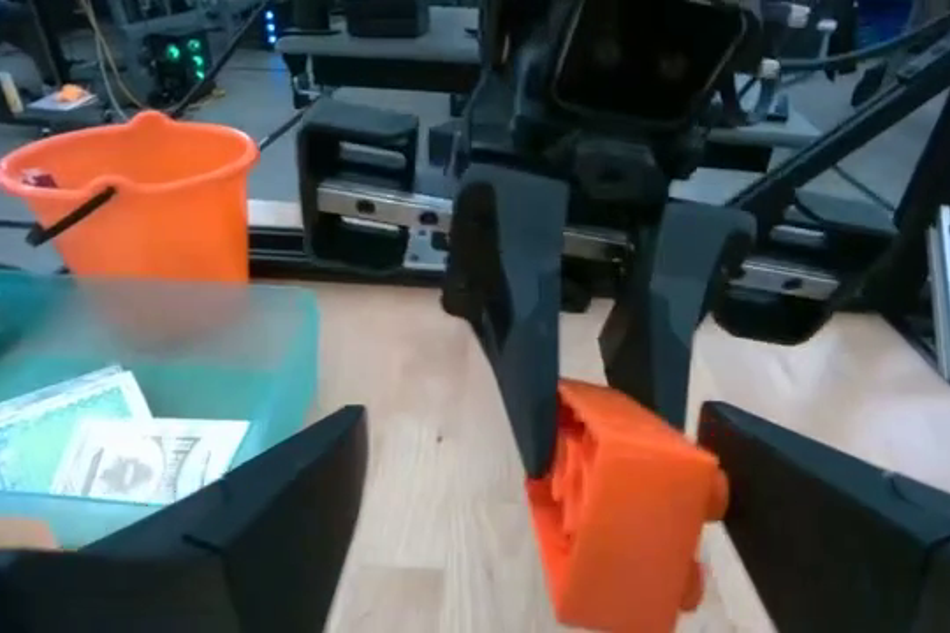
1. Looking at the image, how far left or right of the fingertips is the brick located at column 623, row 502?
right by 0.013 meters
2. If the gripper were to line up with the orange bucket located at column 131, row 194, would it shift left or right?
left
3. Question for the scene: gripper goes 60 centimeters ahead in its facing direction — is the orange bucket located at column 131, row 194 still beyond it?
no
